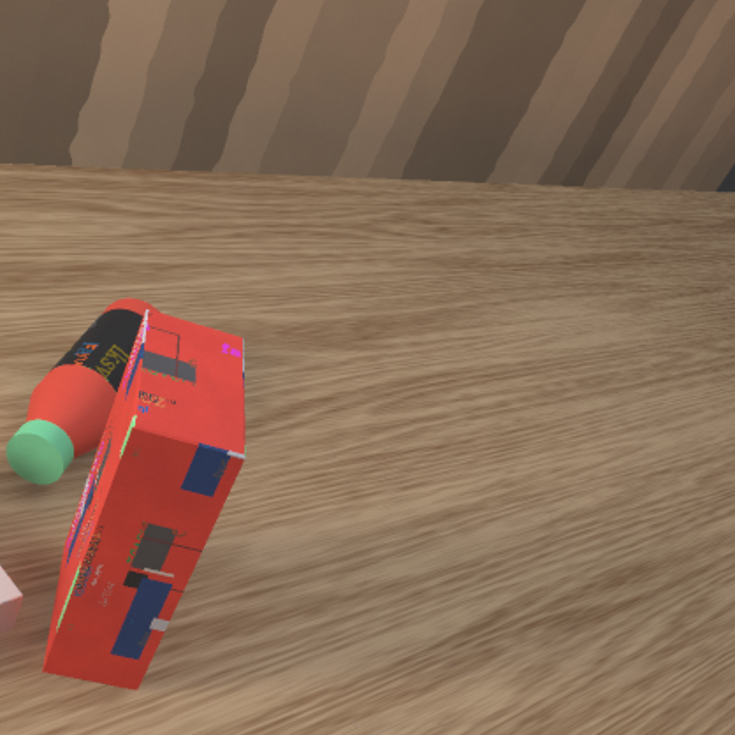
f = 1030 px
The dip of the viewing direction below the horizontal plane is 29°.
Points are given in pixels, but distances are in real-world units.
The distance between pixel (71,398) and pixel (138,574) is 0.147 metres.
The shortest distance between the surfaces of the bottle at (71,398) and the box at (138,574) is 0.028 metres.
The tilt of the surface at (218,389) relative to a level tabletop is 0°.
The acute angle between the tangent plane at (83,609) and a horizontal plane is 90°.
